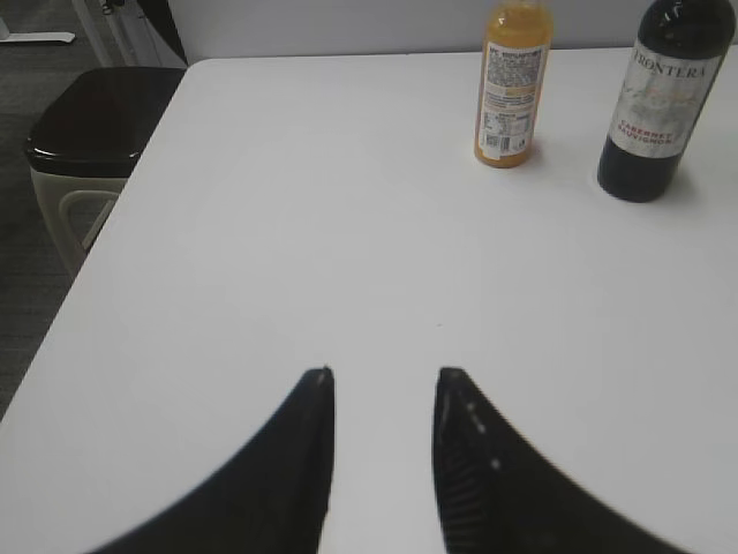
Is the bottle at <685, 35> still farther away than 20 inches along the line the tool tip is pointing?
no
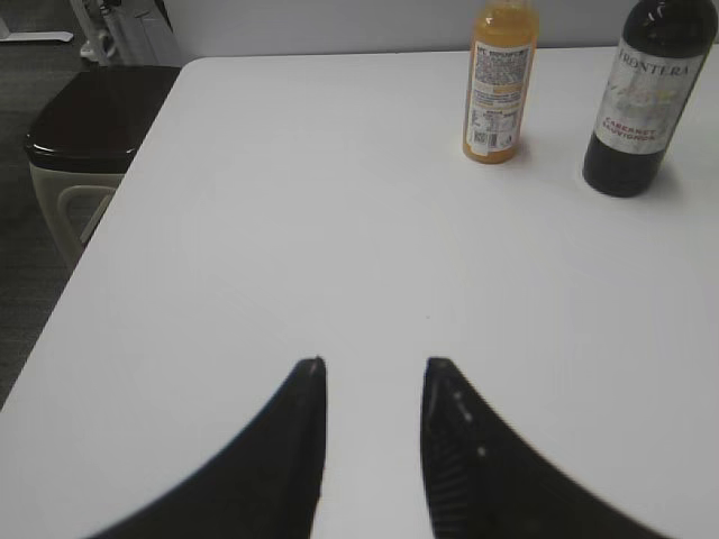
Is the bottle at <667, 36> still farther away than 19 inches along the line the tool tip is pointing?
no
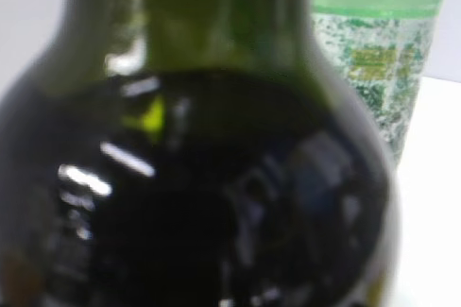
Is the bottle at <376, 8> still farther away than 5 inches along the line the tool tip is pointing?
no
